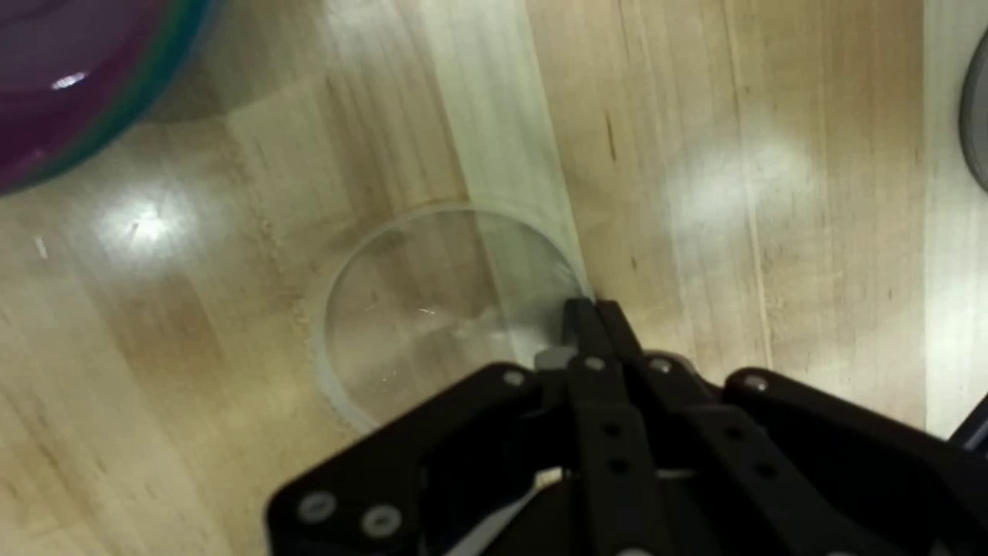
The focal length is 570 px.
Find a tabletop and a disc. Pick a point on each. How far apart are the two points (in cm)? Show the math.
Tabletop: pixel (679, 254), depth ~ 17.1 cm
Disc: pixel (440, 324), depth ~ 17.1 cm
Offset across the image ~ 7.5 cm
Depth offset = 17.1 - 17.1 = 0.0 cm
Straight-line distance = sqrt(offset across the image**2 + depth offset**2) = sqrt(7.5**2 + 0.0**2) = 7.5 cm
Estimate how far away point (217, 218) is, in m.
0.154
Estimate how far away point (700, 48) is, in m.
0.153
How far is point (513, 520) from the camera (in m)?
0.086
